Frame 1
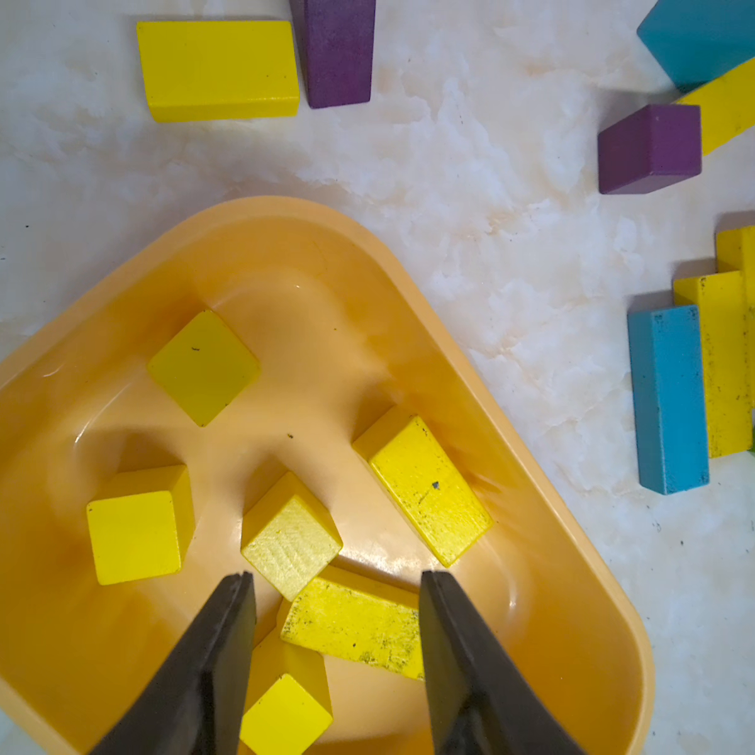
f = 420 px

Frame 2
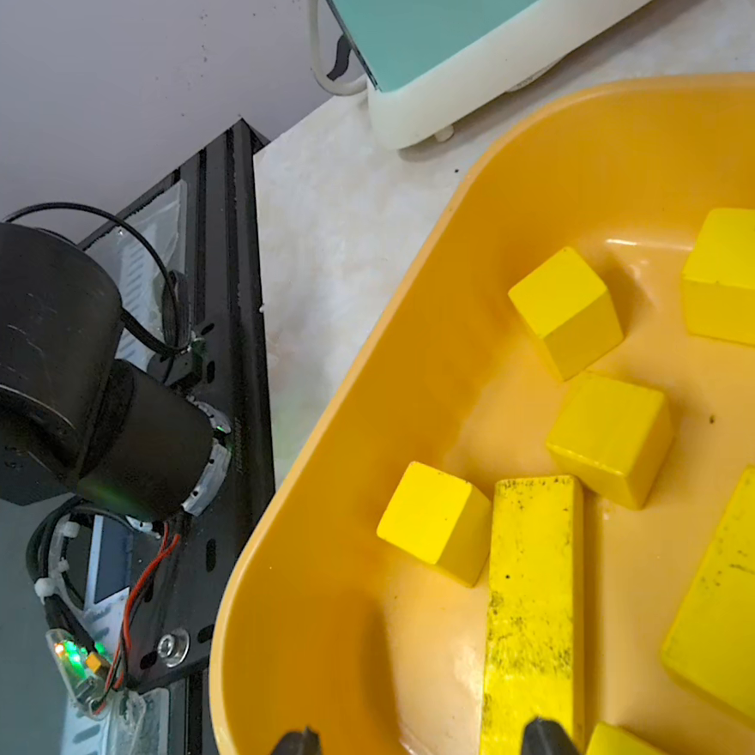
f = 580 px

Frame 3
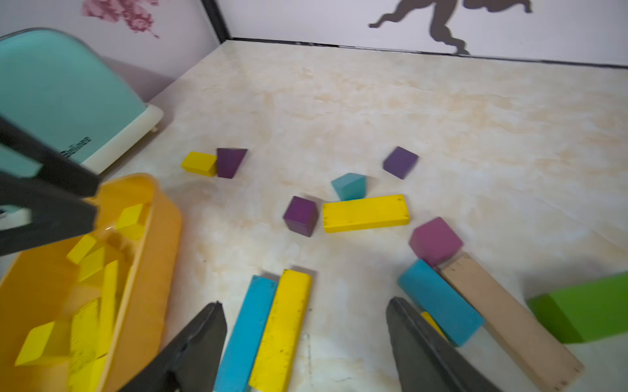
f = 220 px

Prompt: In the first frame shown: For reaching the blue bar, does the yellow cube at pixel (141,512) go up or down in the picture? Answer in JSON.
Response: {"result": "up"}

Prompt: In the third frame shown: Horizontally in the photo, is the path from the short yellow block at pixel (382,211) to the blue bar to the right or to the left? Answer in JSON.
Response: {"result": "left"}

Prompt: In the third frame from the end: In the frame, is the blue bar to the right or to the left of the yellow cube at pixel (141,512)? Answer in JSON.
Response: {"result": "right"}

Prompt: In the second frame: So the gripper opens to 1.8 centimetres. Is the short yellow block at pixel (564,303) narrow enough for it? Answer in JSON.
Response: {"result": false}

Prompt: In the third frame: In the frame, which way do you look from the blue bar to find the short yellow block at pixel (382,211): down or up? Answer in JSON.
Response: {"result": "up"}

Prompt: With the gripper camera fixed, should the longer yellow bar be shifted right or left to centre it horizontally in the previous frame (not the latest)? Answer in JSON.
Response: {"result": "left"}

